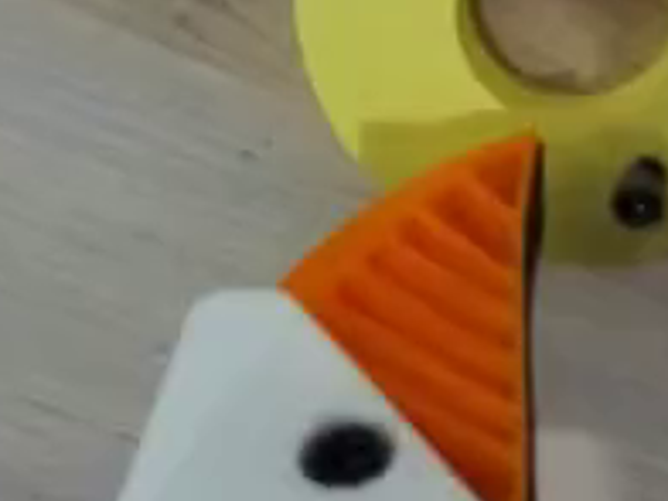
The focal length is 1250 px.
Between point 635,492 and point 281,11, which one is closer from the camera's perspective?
point 281,11

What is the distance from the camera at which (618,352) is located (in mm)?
238

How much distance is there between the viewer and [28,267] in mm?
257

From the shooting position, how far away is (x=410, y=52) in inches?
8.01

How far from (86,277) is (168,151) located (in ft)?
0.107

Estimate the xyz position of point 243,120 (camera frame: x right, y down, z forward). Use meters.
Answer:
(-0.016, -0.024, 0.233)

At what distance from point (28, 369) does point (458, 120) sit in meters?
0.109

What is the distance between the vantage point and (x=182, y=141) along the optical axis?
23.8cm

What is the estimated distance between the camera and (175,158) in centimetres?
24.0

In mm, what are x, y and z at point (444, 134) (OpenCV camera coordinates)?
(18, -19, 208)

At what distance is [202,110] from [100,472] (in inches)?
3.34

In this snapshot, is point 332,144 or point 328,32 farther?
point 332,144

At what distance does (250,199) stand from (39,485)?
0.083 m

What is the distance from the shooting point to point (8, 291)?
0.260 metres

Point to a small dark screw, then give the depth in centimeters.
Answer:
(645,192), 20.2 centimeters

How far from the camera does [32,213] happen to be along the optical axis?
0.825 ft

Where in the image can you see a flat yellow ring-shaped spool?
(574, 1)

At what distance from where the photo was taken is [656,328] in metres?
0.234
